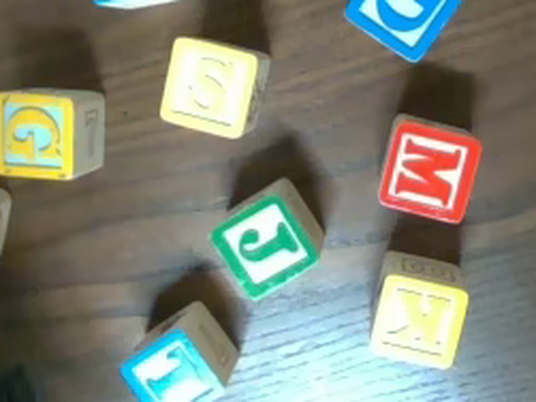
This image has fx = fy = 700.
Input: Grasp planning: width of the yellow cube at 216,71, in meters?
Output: 0.033
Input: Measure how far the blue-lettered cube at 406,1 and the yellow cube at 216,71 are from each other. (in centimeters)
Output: 6.9
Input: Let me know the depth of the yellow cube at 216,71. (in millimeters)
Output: 241
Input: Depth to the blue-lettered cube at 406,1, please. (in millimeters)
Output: 232
